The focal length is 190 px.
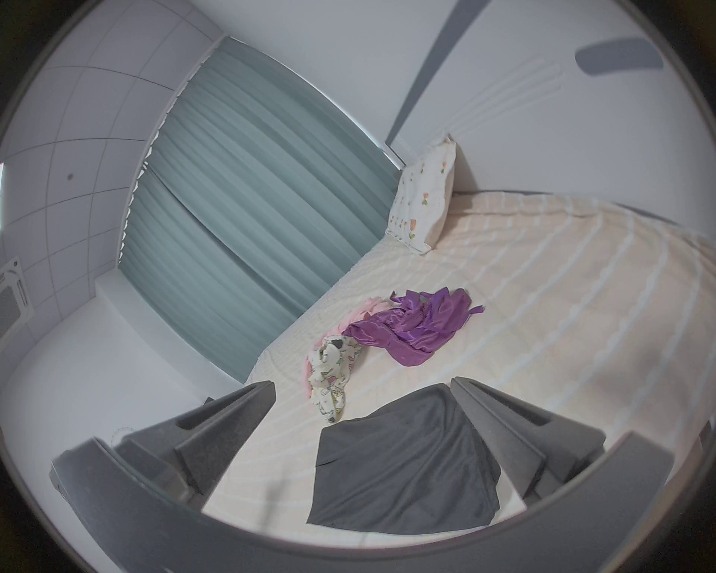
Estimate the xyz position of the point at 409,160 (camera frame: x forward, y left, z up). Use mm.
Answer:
(954, -295, 713)

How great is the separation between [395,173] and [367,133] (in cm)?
38.4

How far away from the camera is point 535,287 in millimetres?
270

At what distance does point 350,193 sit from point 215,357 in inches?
108.63

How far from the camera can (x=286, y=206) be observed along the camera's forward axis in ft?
4.958

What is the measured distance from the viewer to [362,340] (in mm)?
507

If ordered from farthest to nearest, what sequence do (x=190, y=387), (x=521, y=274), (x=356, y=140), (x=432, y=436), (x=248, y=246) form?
(x=190, y=387) → (x=248, y=246) → (x=356, y=140) → (x=521, y=274) → (x=432, y=436)

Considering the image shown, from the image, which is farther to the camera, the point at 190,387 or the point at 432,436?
the point at 190,387

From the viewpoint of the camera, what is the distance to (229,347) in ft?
7.155

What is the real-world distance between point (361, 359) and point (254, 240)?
5.198 feet

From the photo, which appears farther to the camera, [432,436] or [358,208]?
[358,208]

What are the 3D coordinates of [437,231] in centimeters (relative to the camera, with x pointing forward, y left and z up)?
(63.4, -28.1, 19.5)

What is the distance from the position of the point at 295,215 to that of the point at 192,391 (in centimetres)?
265.4

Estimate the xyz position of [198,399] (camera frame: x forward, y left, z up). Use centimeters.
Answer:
(191.9, 216.0, -151.8)

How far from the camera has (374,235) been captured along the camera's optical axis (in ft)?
5.358

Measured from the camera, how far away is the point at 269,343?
2134 mm

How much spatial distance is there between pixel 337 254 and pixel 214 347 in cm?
214.5

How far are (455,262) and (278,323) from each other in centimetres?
194.5

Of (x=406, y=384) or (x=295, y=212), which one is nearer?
(x=406, y=384)

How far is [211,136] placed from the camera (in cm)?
119.1

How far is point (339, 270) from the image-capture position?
175.9 cm

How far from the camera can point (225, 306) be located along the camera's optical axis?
6.306 ft

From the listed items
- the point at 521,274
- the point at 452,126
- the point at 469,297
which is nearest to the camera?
the point at 521,274
